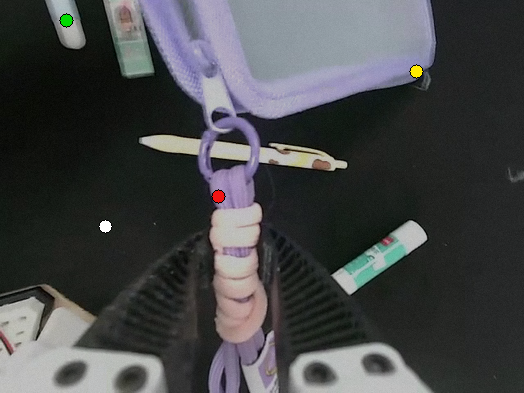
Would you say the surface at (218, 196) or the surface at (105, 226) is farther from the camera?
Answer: The surface at (105, 226)
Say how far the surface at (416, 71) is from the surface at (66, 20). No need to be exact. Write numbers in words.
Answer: Two hundred thirty-seven millimetres
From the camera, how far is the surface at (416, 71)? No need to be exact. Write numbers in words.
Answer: Two hundred seventy-six millimetres
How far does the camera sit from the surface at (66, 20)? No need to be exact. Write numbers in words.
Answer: Two hundred seventeen millimetres
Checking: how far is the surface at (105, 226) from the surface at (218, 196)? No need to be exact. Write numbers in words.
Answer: One hundred fifty-four millimetres
